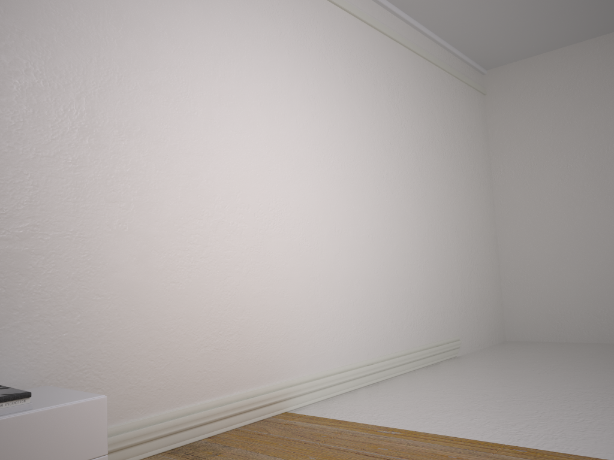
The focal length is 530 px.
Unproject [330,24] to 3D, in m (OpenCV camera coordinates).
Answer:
(0.02, -1.57, 4.04)

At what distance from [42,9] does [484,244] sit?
15.7ft

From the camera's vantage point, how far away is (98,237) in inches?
95.6

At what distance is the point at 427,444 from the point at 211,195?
67.1 inches

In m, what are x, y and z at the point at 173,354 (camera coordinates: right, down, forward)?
(-0.78, 0.62, 2.68)

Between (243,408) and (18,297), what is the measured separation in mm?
1329

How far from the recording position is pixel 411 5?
4761 mm

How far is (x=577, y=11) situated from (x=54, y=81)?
4.71m

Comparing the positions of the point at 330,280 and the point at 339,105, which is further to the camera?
the point at 339,105

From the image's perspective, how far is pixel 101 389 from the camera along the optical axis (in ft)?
7.78

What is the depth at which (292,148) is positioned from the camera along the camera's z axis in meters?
3.55

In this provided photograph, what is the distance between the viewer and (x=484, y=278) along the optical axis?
5.82 metres

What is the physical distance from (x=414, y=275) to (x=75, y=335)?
2.97 meters

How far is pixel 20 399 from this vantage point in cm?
167

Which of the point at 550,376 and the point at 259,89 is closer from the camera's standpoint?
the point at 259,89

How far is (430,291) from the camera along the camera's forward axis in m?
4.82

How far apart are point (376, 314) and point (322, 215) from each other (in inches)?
37.6

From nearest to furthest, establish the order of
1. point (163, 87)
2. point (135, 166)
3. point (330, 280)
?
point (135, 166) < point (163, 87) < point (330, 280)

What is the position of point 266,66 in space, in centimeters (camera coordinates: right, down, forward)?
(-40, -106, 343)

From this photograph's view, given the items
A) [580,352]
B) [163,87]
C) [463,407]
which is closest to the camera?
[163,87]

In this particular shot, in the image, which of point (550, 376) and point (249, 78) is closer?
point (249, 78)

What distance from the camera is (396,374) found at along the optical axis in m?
4.22

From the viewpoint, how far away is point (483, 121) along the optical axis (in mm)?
6265
